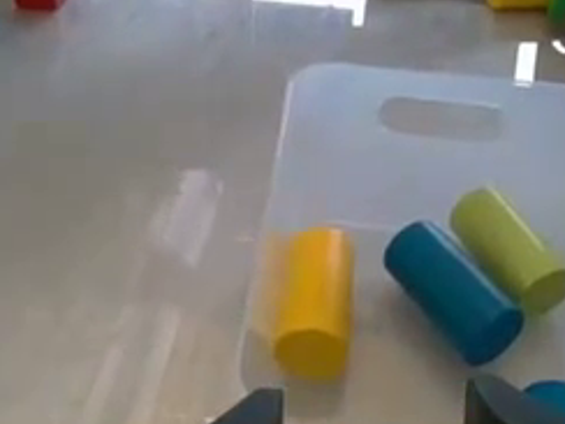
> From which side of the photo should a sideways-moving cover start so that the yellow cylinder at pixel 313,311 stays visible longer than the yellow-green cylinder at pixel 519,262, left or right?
right
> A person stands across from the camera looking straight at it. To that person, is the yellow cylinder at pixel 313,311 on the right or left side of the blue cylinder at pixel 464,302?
right
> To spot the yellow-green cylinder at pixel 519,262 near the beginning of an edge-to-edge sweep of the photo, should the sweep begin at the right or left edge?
right
